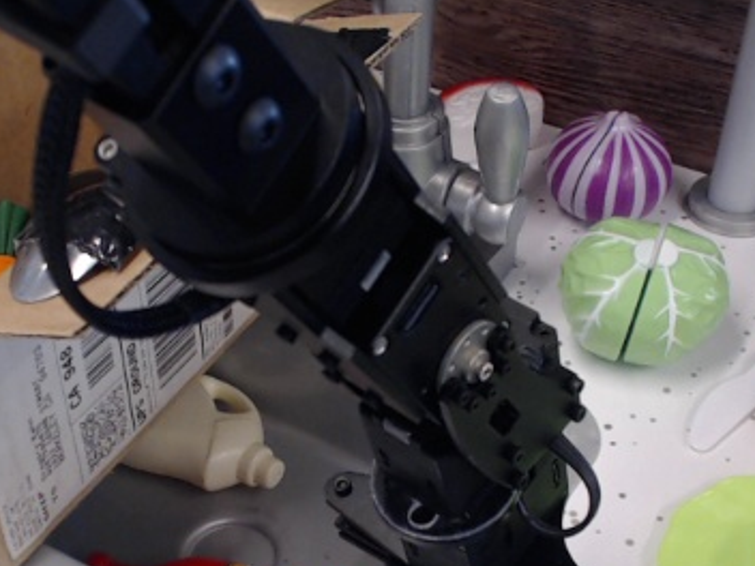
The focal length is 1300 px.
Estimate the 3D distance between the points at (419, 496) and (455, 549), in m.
0.02
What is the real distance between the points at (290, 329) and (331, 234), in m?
0.06
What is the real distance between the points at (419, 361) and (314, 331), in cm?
2.9
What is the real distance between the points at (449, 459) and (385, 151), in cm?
11.0
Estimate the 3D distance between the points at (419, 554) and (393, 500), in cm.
3.4
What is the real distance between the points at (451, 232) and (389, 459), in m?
0.09
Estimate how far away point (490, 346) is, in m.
0.28
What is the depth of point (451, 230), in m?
0.25
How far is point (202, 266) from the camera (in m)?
0.22
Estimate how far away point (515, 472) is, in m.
0.32
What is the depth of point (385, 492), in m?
0.34
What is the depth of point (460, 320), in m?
0.27
